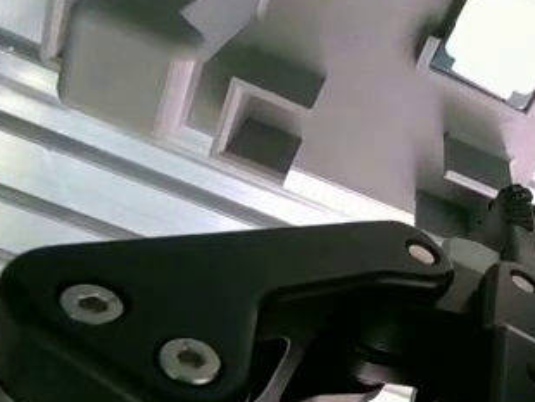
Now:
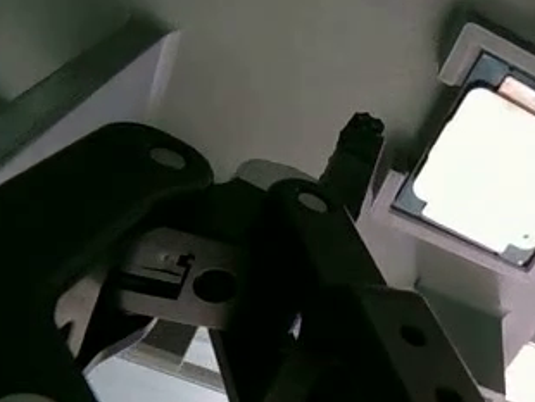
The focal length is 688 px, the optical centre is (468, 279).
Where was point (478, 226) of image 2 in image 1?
[491, 78]
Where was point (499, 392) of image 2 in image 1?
hidden
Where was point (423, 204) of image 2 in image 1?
[452, 61]
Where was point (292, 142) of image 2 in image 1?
[358, 23]
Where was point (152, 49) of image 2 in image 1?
out of view
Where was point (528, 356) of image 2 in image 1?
hidden
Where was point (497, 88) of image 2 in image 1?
out of view
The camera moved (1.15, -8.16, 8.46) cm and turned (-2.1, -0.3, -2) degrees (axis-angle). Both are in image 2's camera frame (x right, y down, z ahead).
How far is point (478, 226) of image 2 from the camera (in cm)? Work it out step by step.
Match in image 1: (491, 78)
Lens distortion: small
Corrected for the turn = (491, 78) rotated by (2.1, 0.3, 2) degrees = (502, 51)
Shift in y = 51 - 226 = -175 px
Pixels from centre = 51 - 279 = -228 px
Depth = (focal length * move down - pixels from centre * move ahead) / shift = (688 * (-8.16) - (-228) * 8.46) / (-175) = (-5614.08 - (-1928.88)) / (-175) = -3685.2 / (-175) = 21.1 cm
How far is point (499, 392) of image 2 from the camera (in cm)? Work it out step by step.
Match in image 1: hidden, so can't triangulate
Depth: about 21.3 cm
